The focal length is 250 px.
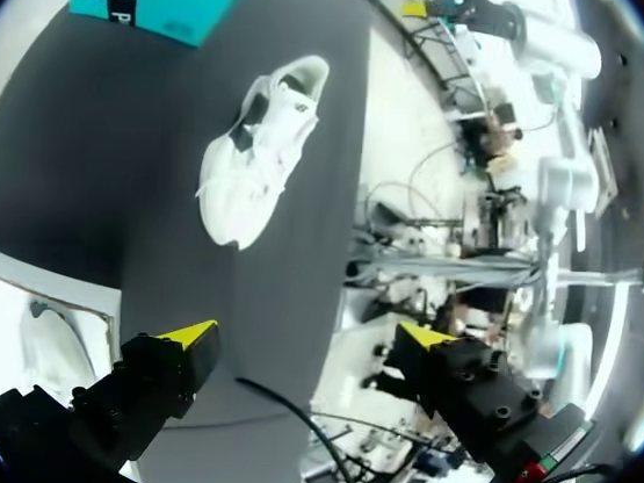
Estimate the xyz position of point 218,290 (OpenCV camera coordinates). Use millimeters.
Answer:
(-144, 70, 317)

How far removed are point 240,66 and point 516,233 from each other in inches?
216.68

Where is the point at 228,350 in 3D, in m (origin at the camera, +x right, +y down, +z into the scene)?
(-0.140, 0.166, 0.326)

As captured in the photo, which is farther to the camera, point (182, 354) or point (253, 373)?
point (253, 373)

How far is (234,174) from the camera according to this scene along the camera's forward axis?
26.2 centimetres

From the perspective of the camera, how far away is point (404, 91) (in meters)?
2.216

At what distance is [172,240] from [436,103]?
382.3 cm

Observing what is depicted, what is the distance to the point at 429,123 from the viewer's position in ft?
8.730

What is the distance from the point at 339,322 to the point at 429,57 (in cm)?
365.4

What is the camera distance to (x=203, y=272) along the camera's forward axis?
301 mm

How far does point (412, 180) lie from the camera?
2.270m

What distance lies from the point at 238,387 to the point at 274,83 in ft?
1.511

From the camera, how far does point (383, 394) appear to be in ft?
7.220

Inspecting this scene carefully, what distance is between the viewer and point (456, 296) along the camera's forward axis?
1193 mm

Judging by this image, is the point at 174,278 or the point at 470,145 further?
the point at 470,145

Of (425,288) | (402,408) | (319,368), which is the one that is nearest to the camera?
(319,368)

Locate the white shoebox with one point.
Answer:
[42, 286]

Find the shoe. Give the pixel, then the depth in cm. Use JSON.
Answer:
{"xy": [255, 152], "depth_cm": 25.5}

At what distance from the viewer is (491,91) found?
2.469 metres
